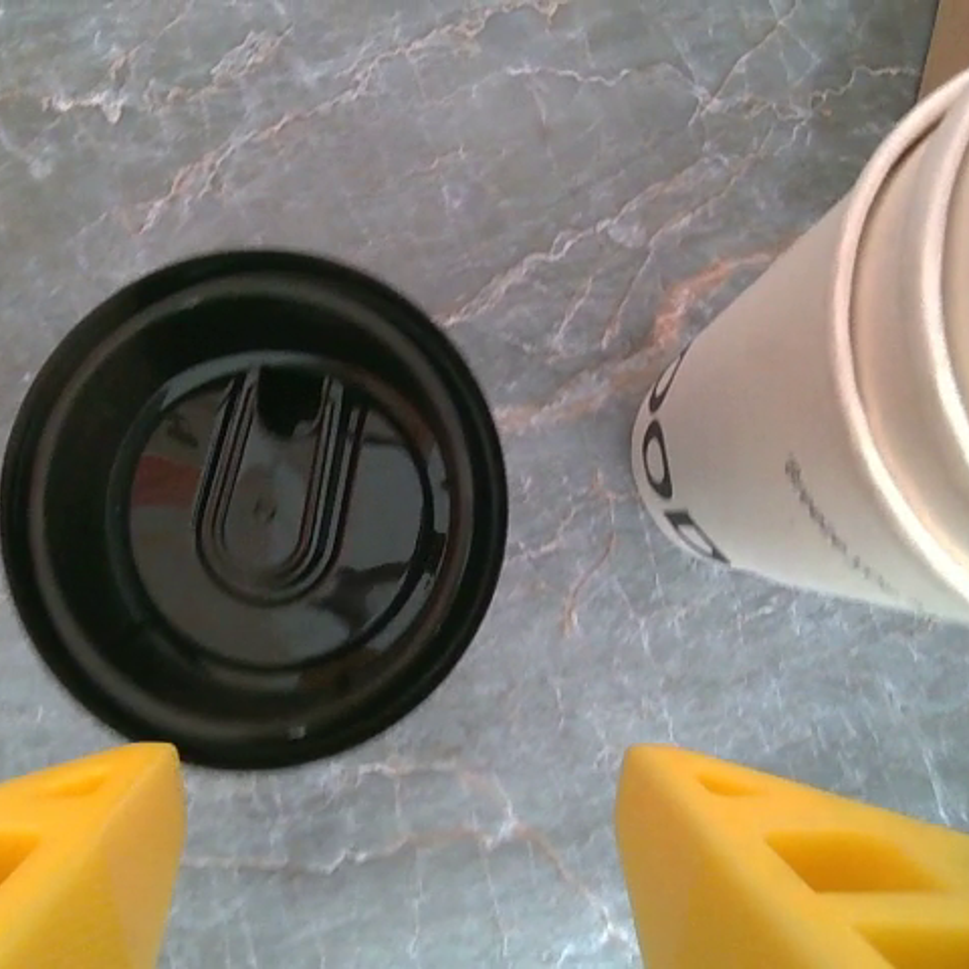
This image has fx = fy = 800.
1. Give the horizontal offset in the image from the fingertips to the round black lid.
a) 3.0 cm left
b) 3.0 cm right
a)
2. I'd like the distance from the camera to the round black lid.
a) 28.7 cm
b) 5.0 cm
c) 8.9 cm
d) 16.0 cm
d)
